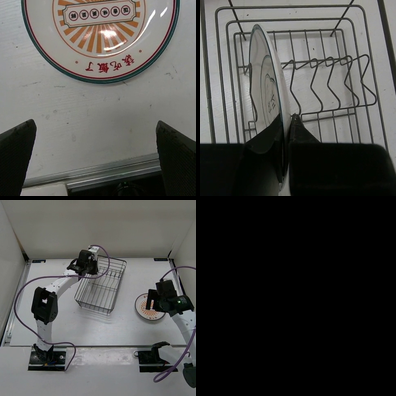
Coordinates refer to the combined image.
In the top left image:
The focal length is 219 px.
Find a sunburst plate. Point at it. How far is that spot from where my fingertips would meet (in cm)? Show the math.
Where the fingertips would meet: at (95, 125), depth ~ 14.9 cm
Sunburst plate: at (100, 20), depth ~ 29.4 cm
Forward = object depth - fingertip depth = 29.4 - 14.9 = 14.5 cm
Right of the fingertips ~ 0.1 cm
Down from the fingertips ~ -12.6 cm
Straight-line distance = sqrt(forward**2 + right**2 + down**2) = sqrt(14.5**2 + 0.1**2 + (-12.6)**2) = 19.2 cm
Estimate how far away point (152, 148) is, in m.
0.363
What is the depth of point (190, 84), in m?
0.337
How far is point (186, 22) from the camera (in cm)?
31.2
